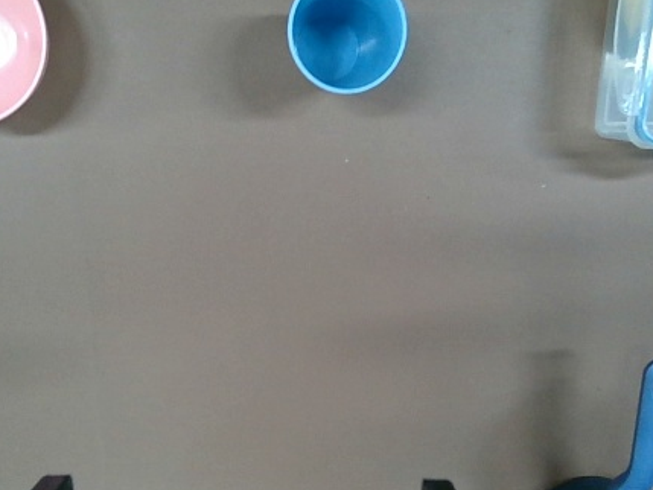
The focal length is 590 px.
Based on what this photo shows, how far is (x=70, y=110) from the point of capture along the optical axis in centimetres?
49.9

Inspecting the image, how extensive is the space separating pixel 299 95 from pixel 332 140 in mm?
49

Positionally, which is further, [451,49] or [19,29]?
[451,49]

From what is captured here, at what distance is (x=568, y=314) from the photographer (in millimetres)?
599

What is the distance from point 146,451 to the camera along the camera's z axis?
56.9 centimetres

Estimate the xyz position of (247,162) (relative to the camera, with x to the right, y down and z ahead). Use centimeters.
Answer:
(-7.1, -7.3, 52.7)

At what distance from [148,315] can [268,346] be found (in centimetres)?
11.7

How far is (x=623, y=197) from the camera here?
0.581 m

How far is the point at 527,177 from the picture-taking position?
564mm

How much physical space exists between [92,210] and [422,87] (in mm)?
314

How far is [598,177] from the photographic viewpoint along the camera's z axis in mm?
574

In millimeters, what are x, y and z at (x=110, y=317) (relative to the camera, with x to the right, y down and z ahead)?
(-202, 68, 537)

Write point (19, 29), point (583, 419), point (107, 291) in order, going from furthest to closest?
point (583, 419) > point (107, 291) > point (19, 29)

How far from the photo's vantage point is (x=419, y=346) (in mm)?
585

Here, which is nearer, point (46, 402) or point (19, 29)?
point (19, 29)

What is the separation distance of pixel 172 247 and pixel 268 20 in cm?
21.4

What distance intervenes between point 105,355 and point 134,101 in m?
0.236

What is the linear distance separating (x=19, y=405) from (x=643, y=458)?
0.584 metres

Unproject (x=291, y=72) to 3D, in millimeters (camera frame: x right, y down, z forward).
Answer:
(-31, -149, 518)

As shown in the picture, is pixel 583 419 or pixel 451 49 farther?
pixel 583 419

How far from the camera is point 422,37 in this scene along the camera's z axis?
20.73 inches

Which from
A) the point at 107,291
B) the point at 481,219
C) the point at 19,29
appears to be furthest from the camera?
the point at 481,219

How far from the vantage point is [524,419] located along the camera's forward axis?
0.617 m
